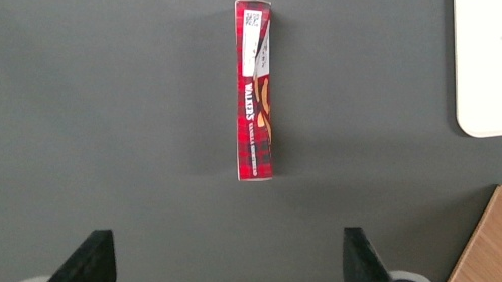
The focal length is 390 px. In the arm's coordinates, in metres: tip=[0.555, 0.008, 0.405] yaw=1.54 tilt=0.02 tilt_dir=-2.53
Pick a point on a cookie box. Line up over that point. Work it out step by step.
Cookie box: pixel (252, 91)
Spot straight below the gripper: (245, 113)
Gap right in the image ≈ 0.008 m
Gap up in the image ≈ 0.026 m
Image right, in the arm's axes = (cos(yaw), sin(yaw)) = (cos(1.54), sin(1.54)) = (0.031, 1.000)
Image up, in the arm's axes = (-sin(yaw), cos(yaw)) = (-1.000, 0.031)
Move = gap right · image right + gap up · image up = 0.008 · (0.031, 1.000) + 0.026 · (-1.000, 0.031) = (-0.026, 0.009) m
Goal = tip + move = (0.555, 0.008) + (-0.026, 0.009) = (0.529, 0.017) m
Distance to move = √((-0.026)² + 0.009²) = 0.028 m
Lined up before the move (within 0.02 m)? 0.028 ≥ 0.02, so no
